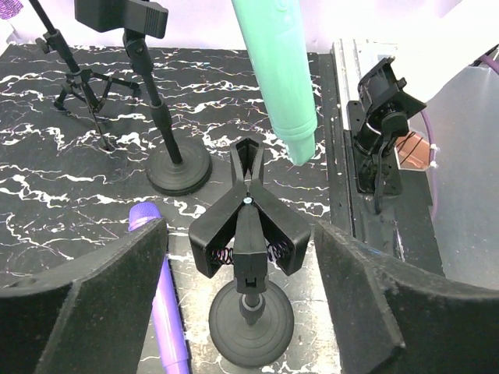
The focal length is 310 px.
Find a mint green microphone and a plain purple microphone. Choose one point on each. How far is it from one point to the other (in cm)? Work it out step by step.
Mint green microphone: at (270, 26), depth ≈ 15.4 cm
Plain purple microphone: at (167, 321), depth ≈ 36.9 cm
Gap in the image plane ≈ 26.5 cm
Depth gap = 36.9 - 15.4 = 21.5 cm
Straight-line distance = sqrt(gap in the image plane^2 + depth gap^2) = sqrt(26.5^2 + 21.5^2) = 34.1 cm
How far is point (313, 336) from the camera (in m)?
0.39
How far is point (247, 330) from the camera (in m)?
0.39
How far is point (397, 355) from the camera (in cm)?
7.1
